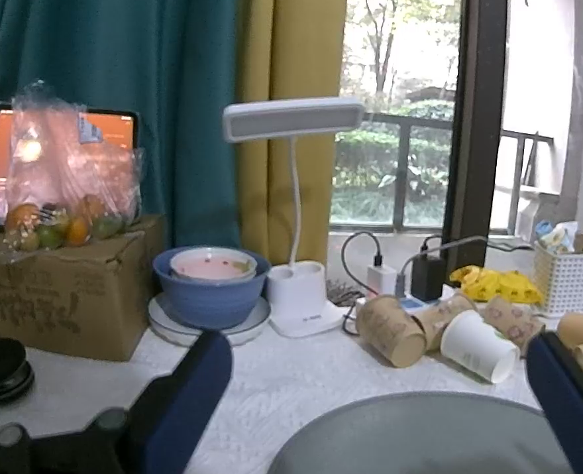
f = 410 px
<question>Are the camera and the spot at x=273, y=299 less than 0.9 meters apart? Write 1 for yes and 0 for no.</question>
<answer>1</answer>
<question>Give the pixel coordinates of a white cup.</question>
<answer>x=477, y=347</answer>
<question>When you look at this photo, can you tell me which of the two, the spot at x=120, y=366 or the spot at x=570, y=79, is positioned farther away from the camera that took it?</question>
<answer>The spot at x=570, y=79.</answer>
